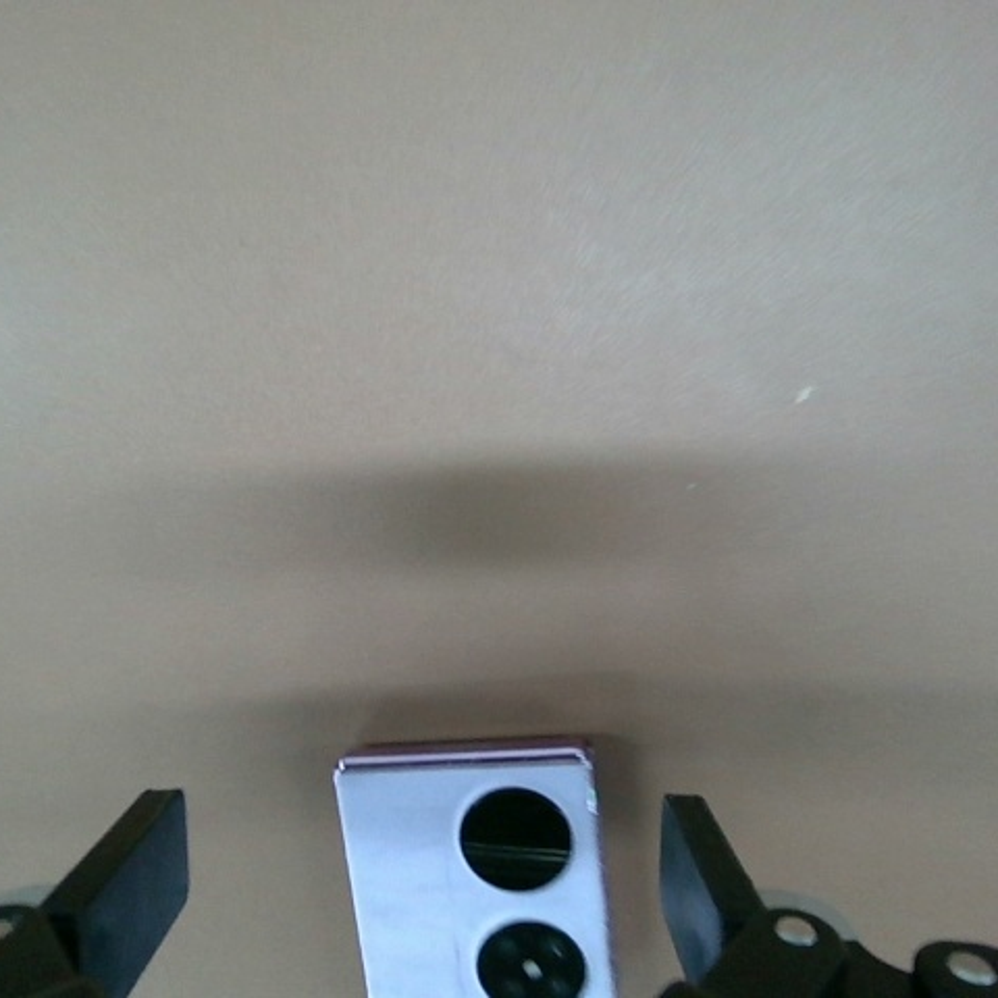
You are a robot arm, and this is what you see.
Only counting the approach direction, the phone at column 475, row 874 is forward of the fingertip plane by 0.05 m.
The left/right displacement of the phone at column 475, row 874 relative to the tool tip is 0.01 m right.
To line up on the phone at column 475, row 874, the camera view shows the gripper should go down.
